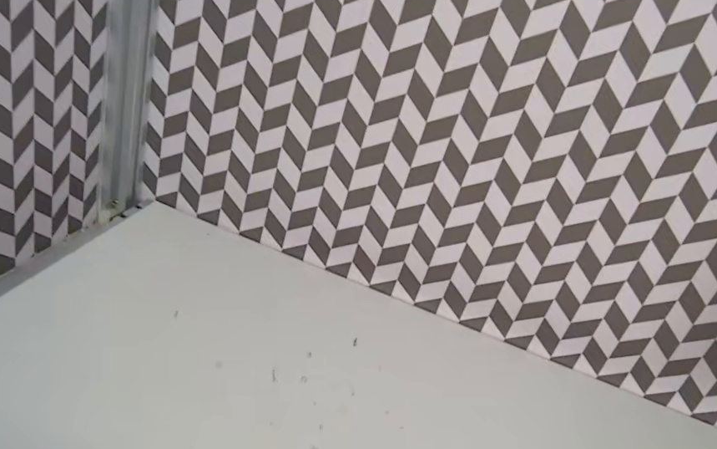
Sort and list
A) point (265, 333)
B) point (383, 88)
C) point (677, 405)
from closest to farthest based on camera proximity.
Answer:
1. point (265, 333)
2. point (383, 88)
3. point (677, 405)

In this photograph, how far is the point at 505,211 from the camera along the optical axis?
0.551 meters

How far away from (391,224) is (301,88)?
146 mm

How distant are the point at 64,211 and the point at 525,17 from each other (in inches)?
17.44

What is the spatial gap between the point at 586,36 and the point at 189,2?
0.337m

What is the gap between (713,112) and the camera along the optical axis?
1.665 ft

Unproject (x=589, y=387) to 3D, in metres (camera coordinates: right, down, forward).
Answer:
(0.221, 0.149, 0.542)

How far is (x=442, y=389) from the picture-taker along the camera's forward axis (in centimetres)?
45.0

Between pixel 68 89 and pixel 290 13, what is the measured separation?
0.203 metres

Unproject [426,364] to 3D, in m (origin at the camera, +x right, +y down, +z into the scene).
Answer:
(0.058, 0.115, 0.475)

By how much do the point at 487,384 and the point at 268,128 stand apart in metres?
0.300

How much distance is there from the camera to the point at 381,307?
1.749 ft

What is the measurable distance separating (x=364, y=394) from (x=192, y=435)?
141 millimetres

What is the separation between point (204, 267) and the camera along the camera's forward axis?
0.486 meters

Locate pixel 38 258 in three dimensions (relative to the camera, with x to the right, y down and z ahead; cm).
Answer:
(-29.9, 3.2, 50.2)

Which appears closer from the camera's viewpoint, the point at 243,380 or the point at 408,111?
the point at 243,380

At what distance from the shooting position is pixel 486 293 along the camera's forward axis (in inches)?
22.68

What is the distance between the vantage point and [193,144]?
0.576m

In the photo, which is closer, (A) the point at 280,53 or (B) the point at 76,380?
(B) the point at 76,380

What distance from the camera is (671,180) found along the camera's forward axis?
525 millimetres

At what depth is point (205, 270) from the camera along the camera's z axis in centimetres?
48.4

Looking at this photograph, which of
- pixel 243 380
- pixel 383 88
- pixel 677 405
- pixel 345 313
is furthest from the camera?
pixel 677 405

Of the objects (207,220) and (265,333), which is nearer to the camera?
(265,333)
